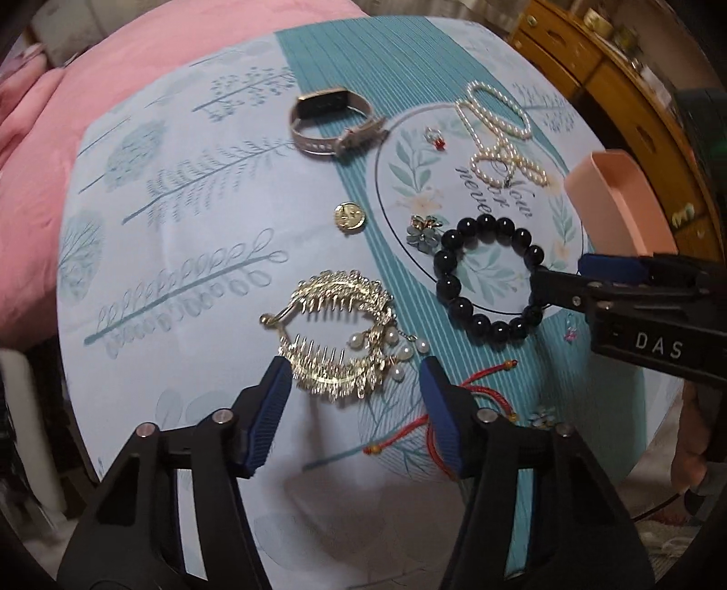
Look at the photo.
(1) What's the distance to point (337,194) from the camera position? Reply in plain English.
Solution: Close to 18.4 cm.
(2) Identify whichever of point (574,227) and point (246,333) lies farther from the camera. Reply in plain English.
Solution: Farther: point (574,227)
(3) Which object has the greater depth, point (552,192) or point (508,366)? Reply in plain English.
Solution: point (552,192)
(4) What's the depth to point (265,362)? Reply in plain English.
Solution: It's 15.5 cm away.
